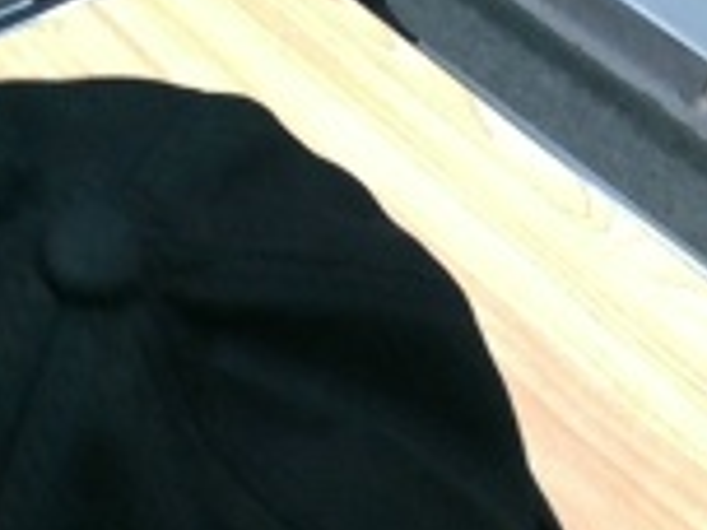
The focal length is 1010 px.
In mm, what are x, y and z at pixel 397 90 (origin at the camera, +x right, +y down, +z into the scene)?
(24, -99, 584)

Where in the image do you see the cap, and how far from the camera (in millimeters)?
(95, 439), 144 millimeters

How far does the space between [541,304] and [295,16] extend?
240 millimetres

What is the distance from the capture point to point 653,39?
5.161 ft

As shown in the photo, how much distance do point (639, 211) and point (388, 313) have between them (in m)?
1.296

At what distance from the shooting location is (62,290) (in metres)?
0.147

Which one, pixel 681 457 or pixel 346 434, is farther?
pixel 681 457

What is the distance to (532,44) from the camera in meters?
1.618

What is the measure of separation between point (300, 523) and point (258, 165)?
6.4 centimetres

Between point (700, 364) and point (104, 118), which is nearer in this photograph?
point (104, 118)

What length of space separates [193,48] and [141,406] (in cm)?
45.9

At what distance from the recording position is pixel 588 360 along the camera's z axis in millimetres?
481

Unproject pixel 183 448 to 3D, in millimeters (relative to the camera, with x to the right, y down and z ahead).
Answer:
(-26, 28, 153)

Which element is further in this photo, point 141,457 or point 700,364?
point 700,364

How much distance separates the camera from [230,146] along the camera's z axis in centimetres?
18.1

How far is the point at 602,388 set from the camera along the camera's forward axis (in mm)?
473

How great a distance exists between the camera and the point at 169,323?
0.155 m

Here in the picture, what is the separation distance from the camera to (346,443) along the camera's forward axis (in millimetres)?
175
